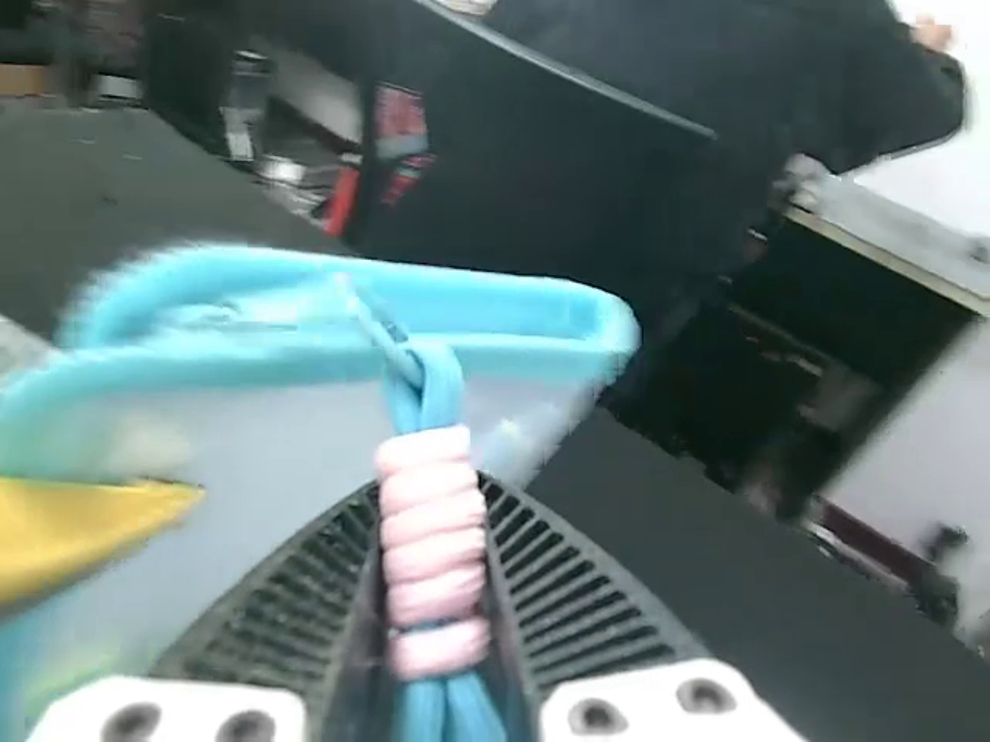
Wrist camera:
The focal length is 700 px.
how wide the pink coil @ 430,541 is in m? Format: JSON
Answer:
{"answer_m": 0.016}
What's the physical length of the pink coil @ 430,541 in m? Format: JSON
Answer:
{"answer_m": 0.038}
